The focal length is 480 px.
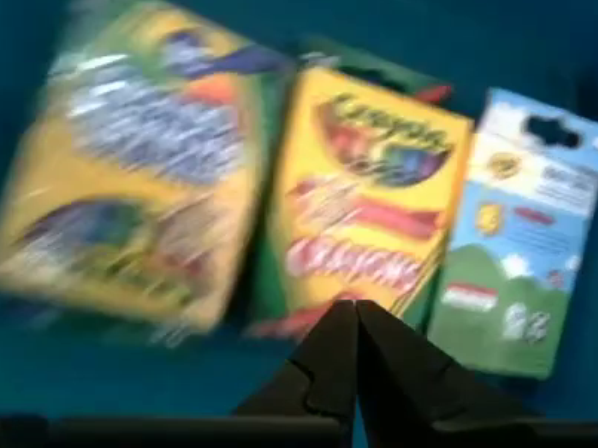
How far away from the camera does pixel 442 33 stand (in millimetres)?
216

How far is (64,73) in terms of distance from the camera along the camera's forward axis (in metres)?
0.147

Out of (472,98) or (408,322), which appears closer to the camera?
(408,322)

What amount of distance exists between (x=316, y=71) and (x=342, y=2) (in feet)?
0.164

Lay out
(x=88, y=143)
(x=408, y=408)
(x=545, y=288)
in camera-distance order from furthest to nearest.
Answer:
(x=545, y=288) > (x=88, y=143) > (x=408, y=408)

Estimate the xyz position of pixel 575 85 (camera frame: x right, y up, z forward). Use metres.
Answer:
(0.138, 0.069, 0.237)

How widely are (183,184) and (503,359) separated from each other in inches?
6.08

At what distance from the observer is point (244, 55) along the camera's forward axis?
0.164 metres

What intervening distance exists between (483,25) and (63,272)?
0.201 m

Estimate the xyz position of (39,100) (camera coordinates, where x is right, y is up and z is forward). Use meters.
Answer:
(-0.090, 0.043, 0.169)

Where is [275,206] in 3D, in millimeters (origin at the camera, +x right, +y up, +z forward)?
(-8, 6, 169)

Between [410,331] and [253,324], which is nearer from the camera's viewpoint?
[410,331]

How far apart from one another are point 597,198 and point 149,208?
196mm

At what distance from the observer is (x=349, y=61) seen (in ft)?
0.671

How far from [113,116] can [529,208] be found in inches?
6.61

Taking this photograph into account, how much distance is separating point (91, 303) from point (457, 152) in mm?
146

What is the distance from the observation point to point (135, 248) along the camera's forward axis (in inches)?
6.14

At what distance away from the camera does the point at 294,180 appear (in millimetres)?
171

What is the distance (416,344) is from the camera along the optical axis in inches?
3.11

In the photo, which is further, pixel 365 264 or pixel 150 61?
pixel 365 264

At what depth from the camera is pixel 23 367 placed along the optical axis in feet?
0.569

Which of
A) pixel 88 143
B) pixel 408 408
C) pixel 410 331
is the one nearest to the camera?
pixel 408 408

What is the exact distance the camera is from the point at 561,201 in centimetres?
21.0
